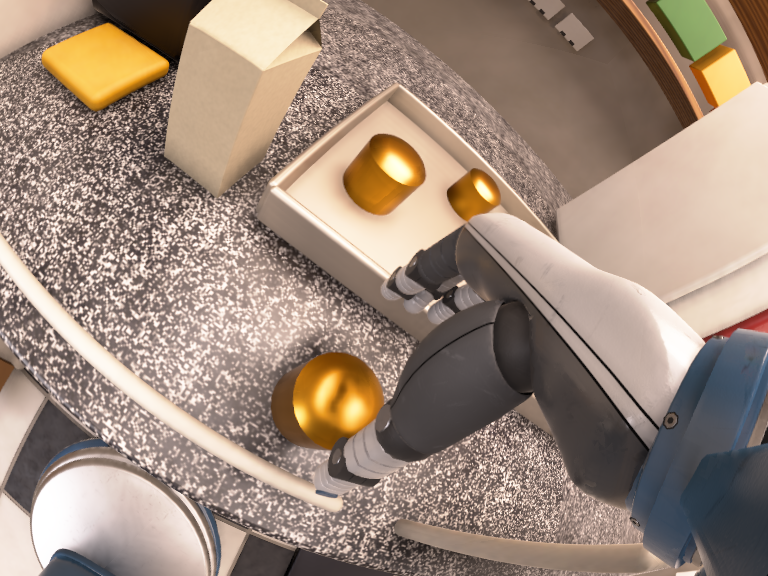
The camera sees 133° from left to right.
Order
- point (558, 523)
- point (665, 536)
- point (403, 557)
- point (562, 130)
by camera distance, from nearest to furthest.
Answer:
point (665, 536)
point (403, 557)
point (558, 523)
point (562, 130)

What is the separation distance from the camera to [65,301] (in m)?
0.190

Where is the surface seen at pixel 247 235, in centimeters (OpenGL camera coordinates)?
(-14.2, 5.5, -32.2)

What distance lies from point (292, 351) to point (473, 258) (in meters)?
0.220

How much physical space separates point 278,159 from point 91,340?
0.299 m

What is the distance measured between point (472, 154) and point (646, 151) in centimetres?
152.8

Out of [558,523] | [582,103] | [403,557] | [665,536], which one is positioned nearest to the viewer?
[665,536]

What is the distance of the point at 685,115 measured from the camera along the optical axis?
34.14 inches

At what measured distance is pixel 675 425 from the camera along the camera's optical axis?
0.155 ft

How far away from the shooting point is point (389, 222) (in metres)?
0.431

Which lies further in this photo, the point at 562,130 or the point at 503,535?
the point at 562,130

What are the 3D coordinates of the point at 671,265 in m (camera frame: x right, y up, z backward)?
(0.503, 0.039, -0.425)

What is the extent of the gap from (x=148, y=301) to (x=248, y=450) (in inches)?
6.15

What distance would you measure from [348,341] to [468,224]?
0.217 m

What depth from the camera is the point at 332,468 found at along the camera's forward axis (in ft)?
0.519

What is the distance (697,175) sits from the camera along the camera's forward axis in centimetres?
43.7

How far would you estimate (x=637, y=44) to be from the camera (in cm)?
82.6

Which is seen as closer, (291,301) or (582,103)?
(291,301)

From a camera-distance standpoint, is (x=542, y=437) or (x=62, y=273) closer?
(x=62, y=273)

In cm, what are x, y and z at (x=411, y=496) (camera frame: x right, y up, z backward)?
(3.0, -22.5, -30.8)

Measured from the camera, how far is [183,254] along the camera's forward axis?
0.899ft

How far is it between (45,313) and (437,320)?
1.143ft

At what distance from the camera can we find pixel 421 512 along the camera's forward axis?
1.003 ft
